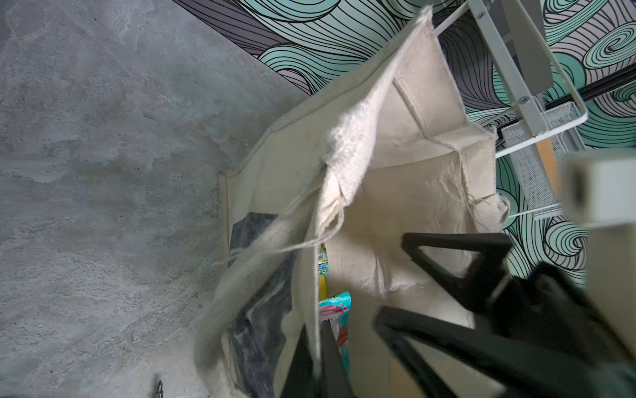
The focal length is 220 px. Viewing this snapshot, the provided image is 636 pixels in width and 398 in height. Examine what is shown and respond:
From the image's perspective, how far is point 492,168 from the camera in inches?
8.47

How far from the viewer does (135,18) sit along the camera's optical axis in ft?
1.088

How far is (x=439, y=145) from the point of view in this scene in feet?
0.655

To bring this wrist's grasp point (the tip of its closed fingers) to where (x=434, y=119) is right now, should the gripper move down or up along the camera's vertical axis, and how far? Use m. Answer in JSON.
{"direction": "up", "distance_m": 0.115}

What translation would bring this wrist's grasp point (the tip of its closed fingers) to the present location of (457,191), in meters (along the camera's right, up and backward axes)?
(0.153, 0.064, -0.140)

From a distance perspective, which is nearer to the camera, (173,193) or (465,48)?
(173,193)

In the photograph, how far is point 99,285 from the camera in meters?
0.222

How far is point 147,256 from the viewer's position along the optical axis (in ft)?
0.833

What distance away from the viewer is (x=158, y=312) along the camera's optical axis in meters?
0.245

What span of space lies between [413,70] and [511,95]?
17.2cm

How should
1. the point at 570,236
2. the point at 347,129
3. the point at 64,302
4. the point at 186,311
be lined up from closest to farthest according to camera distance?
the point at 347,129, the point at 64,302, the point at 186,311, the point at 570,236

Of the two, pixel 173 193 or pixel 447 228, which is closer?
pixel 447 228

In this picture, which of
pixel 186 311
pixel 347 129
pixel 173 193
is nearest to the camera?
pixel 347 129

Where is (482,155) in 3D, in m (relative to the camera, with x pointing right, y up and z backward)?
(0.160, 0.044, -0.209)

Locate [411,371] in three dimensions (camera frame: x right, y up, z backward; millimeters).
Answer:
(58, -91, -130)

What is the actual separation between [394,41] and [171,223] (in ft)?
0.957

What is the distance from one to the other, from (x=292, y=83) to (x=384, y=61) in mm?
511

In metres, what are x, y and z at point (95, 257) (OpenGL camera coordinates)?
(-0.221, -0.050, -0.226)

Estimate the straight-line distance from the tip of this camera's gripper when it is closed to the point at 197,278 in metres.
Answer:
0.238

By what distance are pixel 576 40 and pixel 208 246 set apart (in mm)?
877

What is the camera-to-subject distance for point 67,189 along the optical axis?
0.228 meters

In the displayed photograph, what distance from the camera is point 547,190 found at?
25.53 inches

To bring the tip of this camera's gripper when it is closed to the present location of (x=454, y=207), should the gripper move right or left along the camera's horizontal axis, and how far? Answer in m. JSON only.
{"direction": "right", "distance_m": 0.155}

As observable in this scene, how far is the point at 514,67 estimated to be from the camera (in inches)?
9.16

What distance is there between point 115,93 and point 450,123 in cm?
38.4

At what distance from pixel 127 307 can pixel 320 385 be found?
10.23 inches

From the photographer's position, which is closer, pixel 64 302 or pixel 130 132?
pixel 64 302
